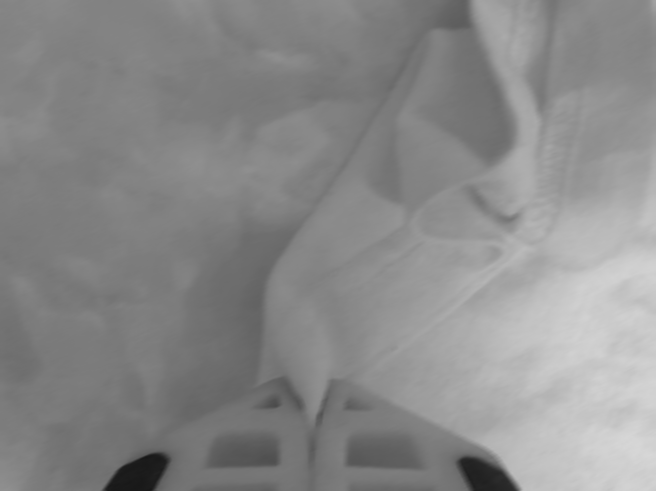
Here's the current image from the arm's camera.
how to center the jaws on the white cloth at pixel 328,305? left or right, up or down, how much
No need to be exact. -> 4 mm to the right / 13 mm up
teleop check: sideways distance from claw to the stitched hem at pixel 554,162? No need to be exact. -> 60 mm to the right
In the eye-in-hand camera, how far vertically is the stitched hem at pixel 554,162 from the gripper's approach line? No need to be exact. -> 39 mm up
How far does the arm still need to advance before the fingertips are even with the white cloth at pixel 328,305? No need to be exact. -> 17 mm
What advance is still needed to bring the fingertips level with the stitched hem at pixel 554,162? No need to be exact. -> 41 mm
